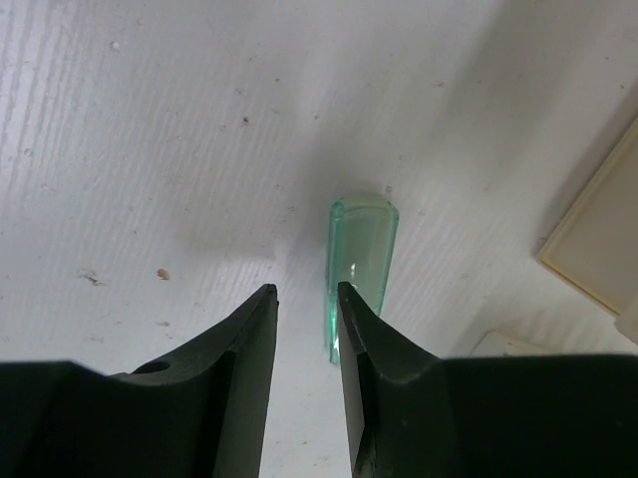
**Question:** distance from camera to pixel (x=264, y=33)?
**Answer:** 13.0 cm

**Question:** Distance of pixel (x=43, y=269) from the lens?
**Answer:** 15.0 cm

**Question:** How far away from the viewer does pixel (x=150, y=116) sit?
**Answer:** 13.4 cm

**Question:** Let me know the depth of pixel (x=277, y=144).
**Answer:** 14.6 cm

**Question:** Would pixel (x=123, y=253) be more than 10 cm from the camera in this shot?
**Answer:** yes

